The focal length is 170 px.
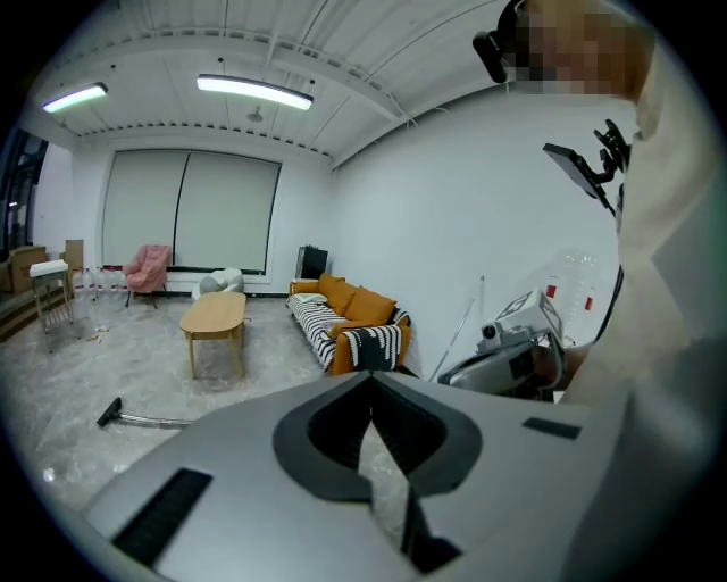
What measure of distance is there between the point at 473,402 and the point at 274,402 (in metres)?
0.092

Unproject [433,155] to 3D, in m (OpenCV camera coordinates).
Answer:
(0.625, -1.296, 1.328)

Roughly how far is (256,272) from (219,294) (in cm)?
154.8

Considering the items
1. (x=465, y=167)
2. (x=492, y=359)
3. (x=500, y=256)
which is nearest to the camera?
(x=492, y=359)

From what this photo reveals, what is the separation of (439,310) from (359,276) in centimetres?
122.0

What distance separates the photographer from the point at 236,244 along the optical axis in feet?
8.638

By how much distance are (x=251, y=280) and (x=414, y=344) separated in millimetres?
2976

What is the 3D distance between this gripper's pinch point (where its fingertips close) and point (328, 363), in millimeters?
1168

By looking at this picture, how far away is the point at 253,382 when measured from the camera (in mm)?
1119

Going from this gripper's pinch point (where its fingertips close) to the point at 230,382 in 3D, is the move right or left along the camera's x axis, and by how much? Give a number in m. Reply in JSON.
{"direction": "left", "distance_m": 1.080}

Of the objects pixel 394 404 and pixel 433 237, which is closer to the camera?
pixel 394 404

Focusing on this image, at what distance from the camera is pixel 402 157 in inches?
64.71

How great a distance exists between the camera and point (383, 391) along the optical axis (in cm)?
9.3

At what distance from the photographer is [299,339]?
75.09 inches

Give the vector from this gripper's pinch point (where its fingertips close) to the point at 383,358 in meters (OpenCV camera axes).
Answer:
(0.110, 0.458, 1.134)

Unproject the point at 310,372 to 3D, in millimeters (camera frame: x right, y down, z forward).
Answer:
(-510, 729, 1413)

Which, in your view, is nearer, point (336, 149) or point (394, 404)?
point (394, 404)

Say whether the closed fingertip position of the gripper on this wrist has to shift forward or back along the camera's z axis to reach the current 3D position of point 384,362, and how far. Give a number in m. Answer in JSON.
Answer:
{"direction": "forward", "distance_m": 1.148}

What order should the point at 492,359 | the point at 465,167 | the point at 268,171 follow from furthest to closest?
the point at 268,171, the point at 465,167, the point at 492,359

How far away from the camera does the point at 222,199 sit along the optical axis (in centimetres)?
227.2

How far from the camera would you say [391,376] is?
10.3 centimetres

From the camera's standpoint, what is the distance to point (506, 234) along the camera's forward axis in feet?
3.004

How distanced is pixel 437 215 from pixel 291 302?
6.549 ft

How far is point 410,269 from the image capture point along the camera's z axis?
1.580 meters

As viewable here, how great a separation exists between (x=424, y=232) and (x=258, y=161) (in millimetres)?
3257

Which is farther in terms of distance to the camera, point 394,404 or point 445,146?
point 445,146

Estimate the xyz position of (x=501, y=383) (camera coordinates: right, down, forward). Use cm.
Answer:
(11.2, 7.8, 11.3)
